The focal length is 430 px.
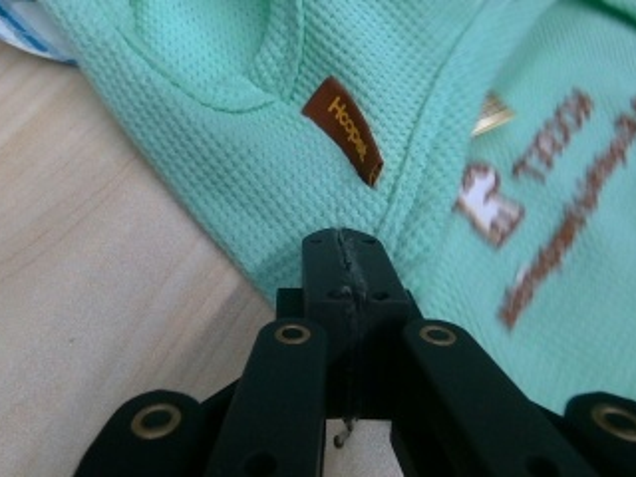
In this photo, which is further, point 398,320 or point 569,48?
point 569,48

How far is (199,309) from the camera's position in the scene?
107 millimetres

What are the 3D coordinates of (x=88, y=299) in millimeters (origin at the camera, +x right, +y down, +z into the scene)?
(-57, 15, 103)

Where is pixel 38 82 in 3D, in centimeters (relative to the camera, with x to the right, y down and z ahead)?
(-8.1, -4.5, 12.0)

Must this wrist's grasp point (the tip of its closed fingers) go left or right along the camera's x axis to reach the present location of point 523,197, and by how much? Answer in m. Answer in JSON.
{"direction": "right", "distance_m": 0.049}

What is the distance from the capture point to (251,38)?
111 millimetres

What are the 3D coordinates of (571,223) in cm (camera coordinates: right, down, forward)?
(6.6, -0.4, 11.5)

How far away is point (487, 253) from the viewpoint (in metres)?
0.10

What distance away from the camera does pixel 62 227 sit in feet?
0.35

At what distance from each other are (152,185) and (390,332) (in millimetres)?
72

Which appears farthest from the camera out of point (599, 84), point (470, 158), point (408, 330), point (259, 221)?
point (599, 84)

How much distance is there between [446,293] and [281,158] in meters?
0.05

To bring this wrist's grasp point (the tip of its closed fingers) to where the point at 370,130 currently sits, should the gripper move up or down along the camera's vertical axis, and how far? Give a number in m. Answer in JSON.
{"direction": "up", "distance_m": 0.032}

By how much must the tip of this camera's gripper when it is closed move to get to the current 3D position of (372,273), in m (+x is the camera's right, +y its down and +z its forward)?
(0.005, 0.000, -0.030)

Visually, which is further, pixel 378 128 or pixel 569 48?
pixel 569 48

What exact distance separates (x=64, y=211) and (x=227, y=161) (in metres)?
0.05

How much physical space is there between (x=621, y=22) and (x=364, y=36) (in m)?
0.12

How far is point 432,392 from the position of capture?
6.1 centimetres

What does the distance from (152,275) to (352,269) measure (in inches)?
2.14

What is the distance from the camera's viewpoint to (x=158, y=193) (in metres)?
0.11

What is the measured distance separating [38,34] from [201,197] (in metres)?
0.08

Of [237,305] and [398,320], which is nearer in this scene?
[398,320]

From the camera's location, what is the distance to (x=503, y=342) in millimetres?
98

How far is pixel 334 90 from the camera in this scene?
0.10 metres

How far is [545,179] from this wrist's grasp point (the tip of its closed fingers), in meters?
0.06

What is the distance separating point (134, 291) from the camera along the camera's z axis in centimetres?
10.6

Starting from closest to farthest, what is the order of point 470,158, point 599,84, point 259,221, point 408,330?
point 408,330
point 259,221
point 470,158
point 599,84
